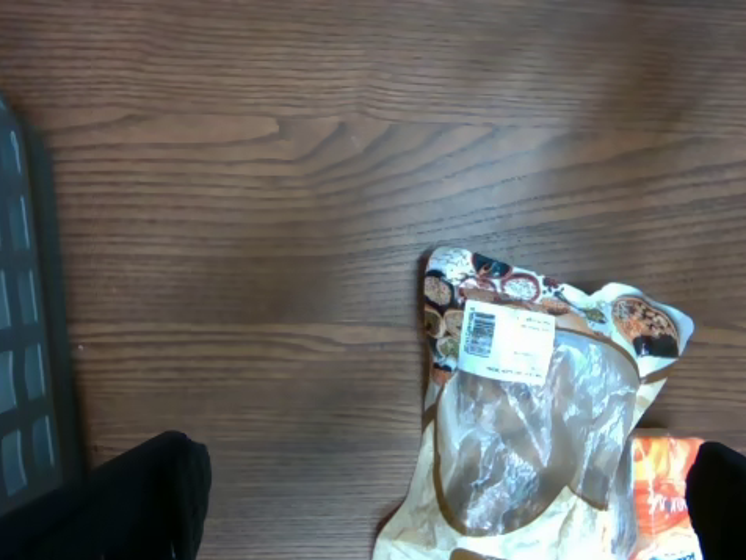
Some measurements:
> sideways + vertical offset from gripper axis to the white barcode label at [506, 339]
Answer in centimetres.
Move 3.4 centimetres to the right and 7.3 centimetres down.
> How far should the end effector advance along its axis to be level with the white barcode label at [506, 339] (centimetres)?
Roughly 16.0 centimetres ahead of the tips.
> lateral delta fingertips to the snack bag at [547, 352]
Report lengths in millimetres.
It comes to 55 millimetres to the right.
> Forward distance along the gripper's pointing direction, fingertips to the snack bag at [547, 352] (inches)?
Approximately 6.2 inches.
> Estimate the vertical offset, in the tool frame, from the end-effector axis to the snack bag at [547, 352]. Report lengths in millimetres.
In the gripper frame, the vertical correction needed to align with the snack bag at [547, 352] is 79 millimetres down.
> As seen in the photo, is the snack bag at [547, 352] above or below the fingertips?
In the photo, the snack bag at [547, 352] is above the fingertips.
